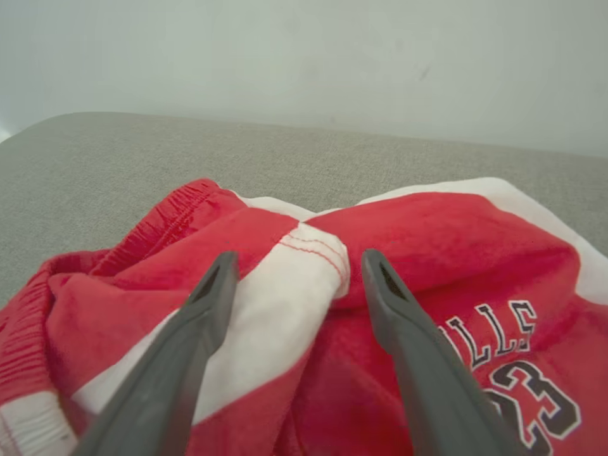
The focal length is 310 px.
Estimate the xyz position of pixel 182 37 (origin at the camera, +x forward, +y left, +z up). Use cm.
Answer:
(46.7, 17.7, 27.8)

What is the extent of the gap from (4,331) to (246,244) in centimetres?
9.3

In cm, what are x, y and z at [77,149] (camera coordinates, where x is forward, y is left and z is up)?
(37.3, 26.8, 9.3)

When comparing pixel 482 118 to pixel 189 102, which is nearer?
pixel 482 118

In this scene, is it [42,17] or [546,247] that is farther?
[42,17]

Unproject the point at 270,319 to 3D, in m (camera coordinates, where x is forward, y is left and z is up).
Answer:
(0.096, 0.011, -0.029)

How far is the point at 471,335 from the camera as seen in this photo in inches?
4.35

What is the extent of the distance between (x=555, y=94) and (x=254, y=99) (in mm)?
386

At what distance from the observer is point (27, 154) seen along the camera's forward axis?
38.4cm

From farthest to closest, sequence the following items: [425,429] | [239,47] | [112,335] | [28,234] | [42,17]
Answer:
[42,17] > [239,47] > [28,234] > [112,335] > [425,429]

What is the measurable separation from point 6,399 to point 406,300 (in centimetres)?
11.9

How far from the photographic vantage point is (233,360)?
3.52 inches

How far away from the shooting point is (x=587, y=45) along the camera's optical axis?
0.294 meters

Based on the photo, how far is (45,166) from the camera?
1.165 feet

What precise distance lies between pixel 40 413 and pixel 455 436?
109 millimetres

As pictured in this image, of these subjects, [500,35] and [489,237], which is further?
[500,35]

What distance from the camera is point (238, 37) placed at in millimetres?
434

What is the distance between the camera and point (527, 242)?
4.79 inches

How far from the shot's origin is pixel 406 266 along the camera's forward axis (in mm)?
121

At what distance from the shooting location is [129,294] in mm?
118

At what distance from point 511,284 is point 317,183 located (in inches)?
5.63

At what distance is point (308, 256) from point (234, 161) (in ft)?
0.613

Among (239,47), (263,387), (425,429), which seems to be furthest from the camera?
(239,47)
